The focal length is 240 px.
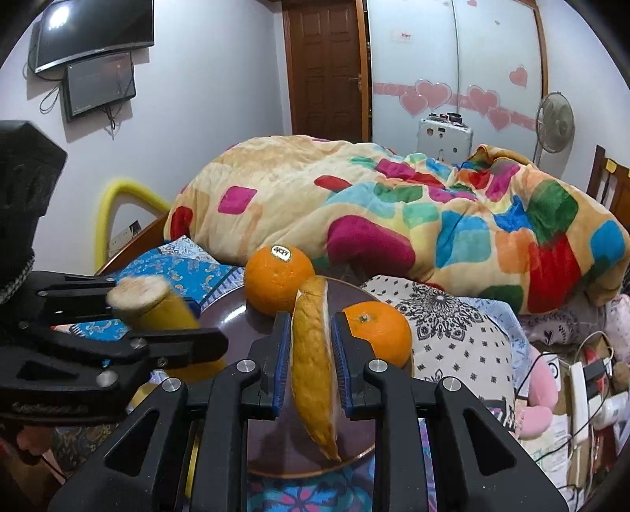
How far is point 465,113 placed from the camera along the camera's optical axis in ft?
4.21

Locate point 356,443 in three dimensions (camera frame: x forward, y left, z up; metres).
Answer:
(0.119, -0.030, -0.114)

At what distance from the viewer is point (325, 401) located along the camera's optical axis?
3.37 inches

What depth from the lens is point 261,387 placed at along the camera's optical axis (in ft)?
0.23

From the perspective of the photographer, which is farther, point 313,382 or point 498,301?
point 498,301

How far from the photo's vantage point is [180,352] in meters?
0.09

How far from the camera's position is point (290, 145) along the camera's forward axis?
2.614 feet

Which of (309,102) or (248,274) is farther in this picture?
(309,102)

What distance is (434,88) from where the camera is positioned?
128.7 cm

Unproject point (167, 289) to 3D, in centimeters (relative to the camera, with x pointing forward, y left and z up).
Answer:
(11.0, 7.3, -1.4)

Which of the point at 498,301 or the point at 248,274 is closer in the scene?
the point at 248,274

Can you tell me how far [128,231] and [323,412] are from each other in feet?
4.70

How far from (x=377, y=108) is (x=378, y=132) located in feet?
0.67

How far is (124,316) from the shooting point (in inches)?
3.74

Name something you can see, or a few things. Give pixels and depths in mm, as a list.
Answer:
- banana slice [315, 374]: 92 mm

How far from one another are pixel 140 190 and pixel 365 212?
4.064 ft

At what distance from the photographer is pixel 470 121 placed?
51.28 inches

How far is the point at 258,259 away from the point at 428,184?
686 millimetres
